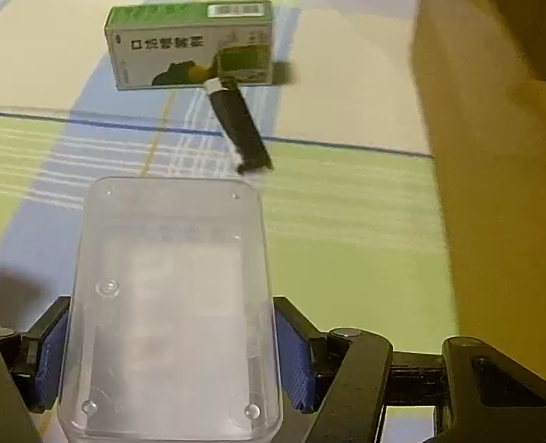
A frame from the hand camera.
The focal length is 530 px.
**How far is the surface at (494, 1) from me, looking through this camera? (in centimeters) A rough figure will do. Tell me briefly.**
Around 36 cm.

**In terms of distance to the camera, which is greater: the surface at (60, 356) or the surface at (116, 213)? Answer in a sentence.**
The more distant is the surface at (116, 213).

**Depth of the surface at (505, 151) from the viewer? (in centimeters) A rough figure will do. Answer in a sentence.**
I'd estimate 21 cm.

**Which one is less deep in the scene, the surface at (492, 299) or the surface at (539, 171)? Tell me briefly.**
The surface at (539, 171).

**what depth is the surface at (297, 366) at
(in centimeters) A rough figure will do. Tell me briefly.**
About 11 cm from the camera.

